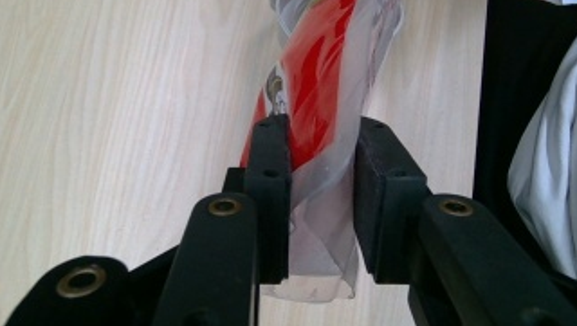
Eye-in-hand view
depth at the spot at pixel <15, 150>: 14.0 inches.
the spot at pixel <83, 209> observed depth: 13.5 inches.
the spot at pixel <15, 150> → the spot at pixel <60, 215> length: 3.0 inches.
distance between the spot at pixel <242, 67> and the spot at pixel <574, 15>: 15.0 inches.
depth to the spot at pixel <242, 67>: 14.1 inches.
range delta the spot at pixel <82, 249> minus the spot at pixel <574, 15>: -3.8 inches.
